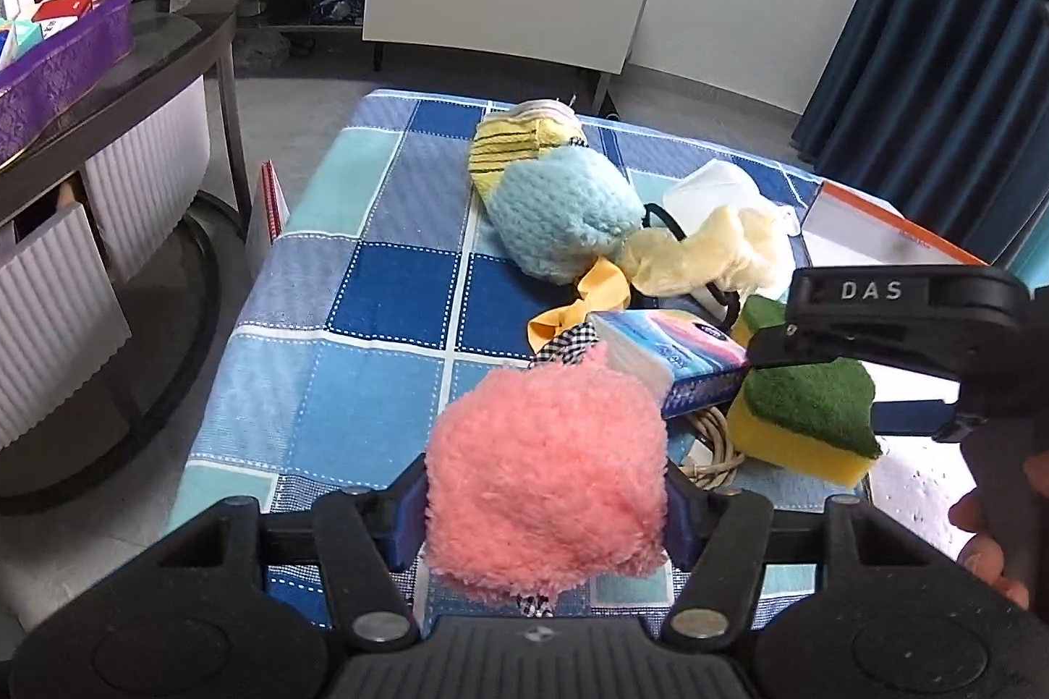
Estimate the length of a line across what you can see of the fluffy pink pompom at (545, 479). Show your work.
Actual size ≈ 5.4 cm
Opposite edges: (427, 481), (664, 478)
Apparent size = √((664 - 427)² + (481 - 478)²) = 237 px
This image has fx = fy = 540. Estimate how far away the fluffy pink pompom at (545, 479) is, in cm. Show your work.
Depth = focal length × actual size / apparent size = 540 × 5.4 / 237 = 12.3 cm
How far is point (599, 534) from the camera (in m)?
0.112
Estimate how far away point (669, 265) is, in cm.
24.5
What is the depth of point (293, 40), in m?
1.258
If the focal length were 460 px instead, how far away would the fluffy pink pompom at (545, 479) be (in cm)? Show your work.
Depth = focal length × actual size / apparent size = 460 × 5.4 / 237 = 10.5 cm
